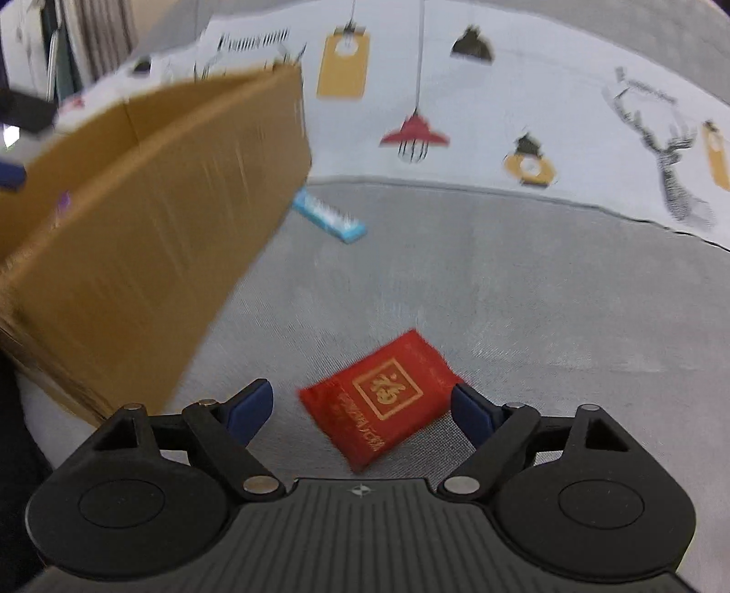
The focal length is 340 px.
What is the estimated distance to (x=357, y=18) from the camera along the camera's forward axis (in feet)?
1.149

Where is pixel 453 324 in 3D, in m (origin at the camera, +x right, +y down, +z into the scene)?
(0.055, 0.011, 0.209)

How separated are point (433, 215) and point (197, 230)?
0.199m

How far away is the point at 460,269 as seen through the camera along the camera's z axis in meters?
0.244

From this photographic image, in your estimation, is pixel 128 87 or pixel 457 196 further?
pixel 128 87

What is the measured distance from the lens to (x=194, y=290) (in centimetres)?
19.4

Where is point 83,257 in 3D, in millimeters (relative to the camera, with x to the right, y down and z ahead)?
(-118, -21, 106)

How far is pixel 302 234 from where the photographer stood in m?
0.287

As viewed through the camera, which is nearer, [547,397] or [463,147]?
[547,397]

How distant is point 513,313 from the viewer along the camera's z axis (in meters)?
0.211

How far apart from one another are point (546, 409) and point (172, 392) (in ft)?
0.711

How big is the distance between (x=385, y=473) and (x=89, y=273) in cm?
16.2

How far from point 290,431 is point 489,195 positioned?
284 millimetres

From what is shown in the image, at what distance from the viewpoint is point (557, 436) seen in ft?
0.262

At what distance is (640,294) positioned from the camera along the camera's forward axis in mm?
214

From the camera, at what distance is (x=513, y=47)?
1.075ft

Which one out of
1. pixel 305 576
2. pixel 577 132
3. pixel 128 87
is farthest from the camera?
pixel 128 87

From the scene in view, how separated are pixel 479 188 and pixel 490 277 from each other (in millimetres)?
138

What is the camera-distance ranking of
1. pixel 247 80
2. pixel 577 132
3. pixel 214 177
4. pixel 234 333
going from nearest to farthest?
pixel 214 177 → pixel 234 333 → pixel 247 80 → pixel 577 132

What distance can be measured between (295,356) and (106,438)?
0.135 m

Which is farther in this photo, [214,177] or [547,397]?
[214,177]

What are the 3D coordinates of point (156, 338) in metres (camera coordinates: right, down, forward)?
(-0.115, 0.018, 0.163)

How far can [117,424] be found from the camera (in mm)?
72
